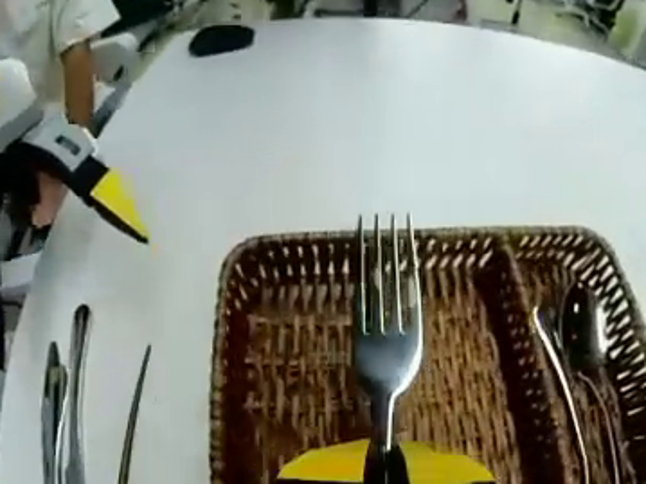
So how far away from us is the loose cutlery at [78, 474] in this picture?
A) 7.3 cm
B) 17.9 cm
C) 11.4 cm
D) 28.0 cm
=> B
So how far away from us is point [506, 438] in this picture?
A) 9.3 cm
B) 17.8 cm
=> B
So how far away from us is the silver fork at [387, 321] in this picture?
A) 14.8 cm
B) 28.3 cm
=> A
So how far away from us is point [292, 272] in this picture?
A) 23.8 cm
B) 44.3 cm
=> A
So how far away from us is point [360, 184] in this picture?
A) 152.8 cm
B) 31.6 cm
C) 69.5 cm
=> B
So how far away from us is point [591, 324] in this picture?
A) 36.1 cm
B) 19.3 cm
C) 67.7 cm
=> B
